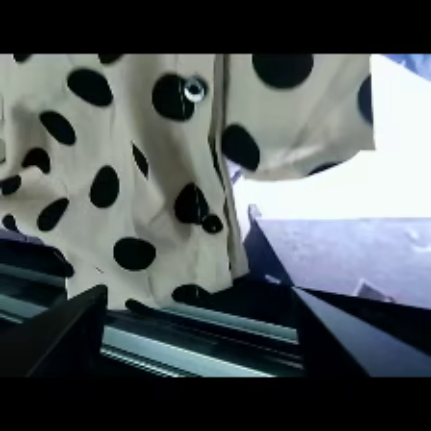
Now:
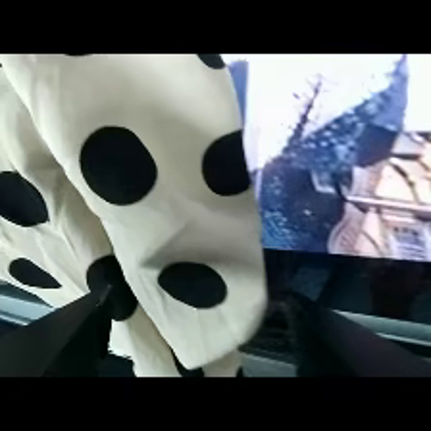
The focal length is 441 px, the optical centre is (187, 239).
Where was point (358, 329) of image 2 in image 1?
on the gripper
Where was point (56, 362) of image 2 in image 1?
on the gripper
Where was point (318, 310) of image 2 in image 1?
on the gripper
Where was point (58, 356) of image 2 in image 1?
on the gripper
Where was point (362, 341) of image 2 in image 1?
on the gripper
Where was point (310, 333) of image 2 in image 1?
on the gripper
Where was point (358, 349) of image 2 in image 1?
on the gripper
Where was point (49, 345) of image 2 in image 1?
on the gripper
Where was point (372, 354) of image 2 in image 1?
on the gripper
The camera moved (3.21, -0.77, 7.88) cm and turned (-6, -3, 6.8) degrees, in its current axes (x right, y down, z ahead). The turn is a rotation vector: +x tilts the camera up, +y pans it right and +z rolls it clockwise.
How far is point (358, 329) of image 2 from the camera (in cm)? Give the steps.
In image 1: it moves with the camera, so can't triangulate
Depth by eye ~ 12.0 cm
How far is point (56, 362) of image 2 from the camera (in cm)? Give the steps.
In image 1: it moves with the camera, so can't triangulate
Depth by eye ~ 11.9 cm
